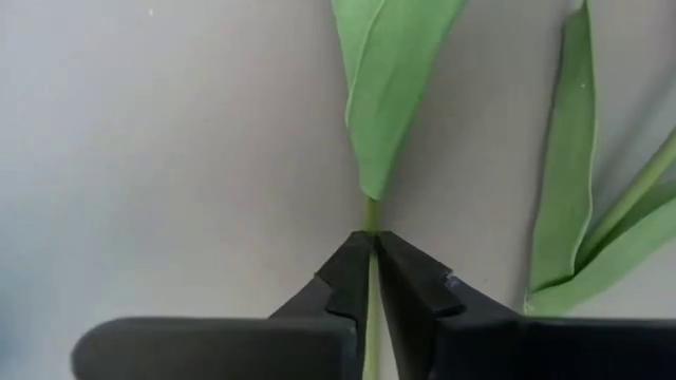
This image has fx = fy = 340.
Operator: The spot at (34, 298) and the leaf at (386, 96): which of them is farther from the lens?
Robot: I think the spot at (34, 298).
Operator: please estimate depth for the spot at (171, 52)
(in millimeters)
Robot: The camera is 96 mm from the spot at (171, 52).
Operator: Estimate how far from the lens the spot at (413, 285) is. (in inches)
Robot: Roughly 2.8 in from the viewpoint.
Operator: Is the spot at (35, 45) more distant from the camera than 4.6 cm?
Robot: Yes.
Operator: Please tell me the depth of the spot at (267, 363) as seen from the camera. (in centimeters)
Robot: Close to 3.6 cm.
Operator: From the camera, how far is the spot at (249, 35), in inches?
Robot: Somewhere near 3.8 in.
